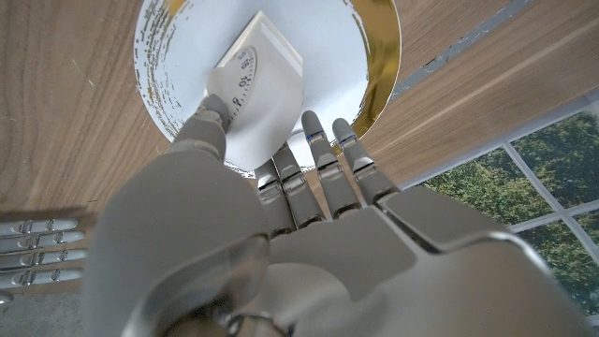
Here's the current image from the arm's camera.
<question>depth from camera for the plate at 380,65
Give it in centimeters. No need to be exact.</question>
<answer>22 cm</answer>
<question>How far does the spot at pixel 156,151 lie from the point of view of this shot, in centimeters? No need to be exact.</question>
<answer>27 cm</answer>
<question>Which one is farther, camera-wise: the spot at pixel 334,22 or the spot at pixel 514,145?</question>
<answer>the spot at pixel 514,145</answer>
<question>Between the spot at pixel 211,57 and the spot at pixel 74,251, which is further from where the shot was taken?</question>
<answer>the spot at pixel 74,251</answer>
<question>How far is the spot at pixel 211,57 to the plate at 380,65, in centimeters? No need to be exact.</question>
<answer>17 cm</answer>
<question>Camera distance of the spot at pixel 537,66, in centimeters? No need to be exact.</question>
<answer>28 cm</answer>
